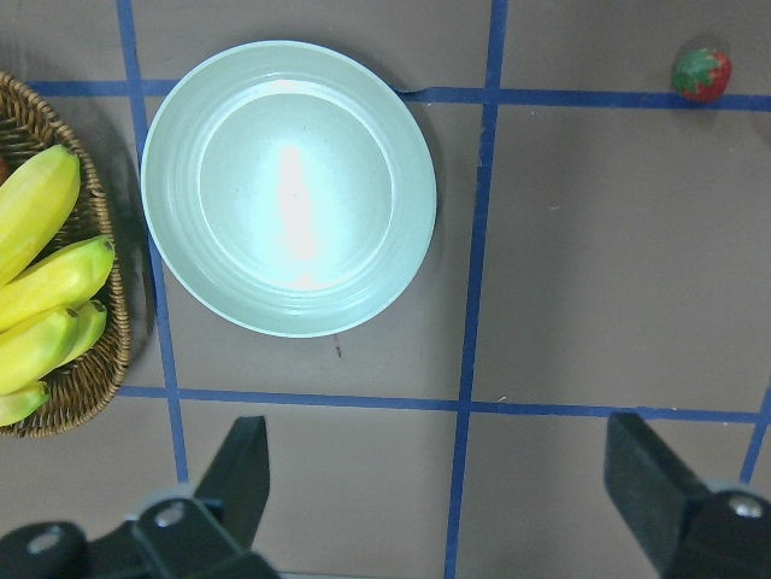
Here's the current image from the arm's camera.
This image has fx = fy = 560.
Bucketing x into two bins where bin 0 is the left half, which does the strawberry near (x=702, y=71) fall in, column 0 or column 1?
Column 1
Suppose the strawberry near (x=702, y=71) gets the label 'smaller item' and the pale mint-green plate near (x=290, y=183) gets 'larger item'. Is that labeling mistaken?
No
